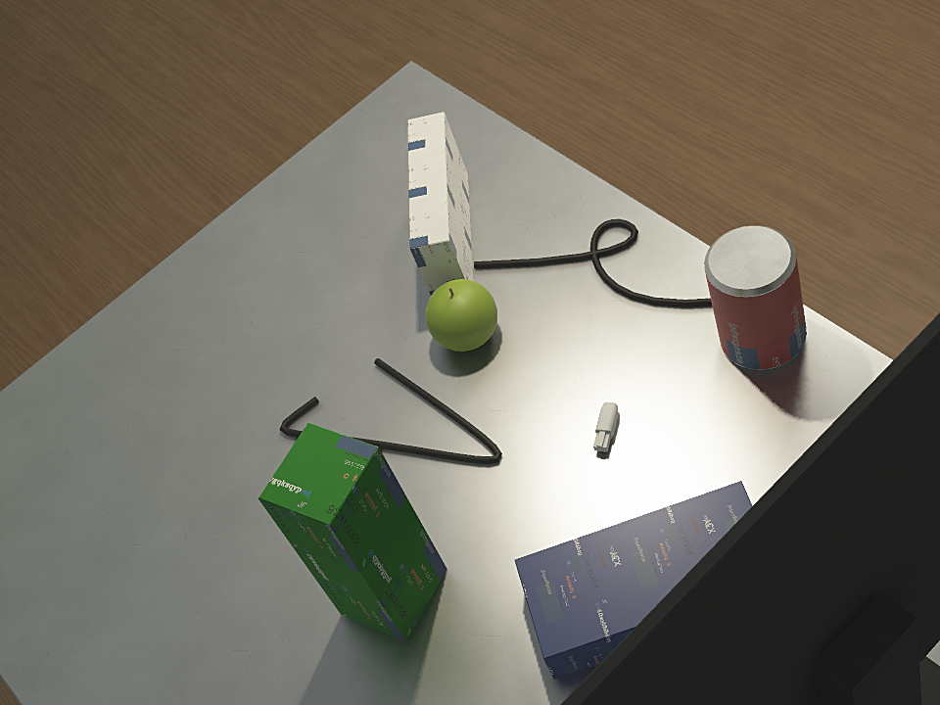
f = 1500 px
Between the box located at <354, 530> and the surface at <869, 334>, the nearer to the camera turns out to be the box located at <354, 530>.
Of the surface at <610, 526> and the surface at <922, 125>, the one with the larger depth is the surface at <922, 125>.
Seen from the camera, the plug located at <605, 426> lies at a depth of 1267 mm.
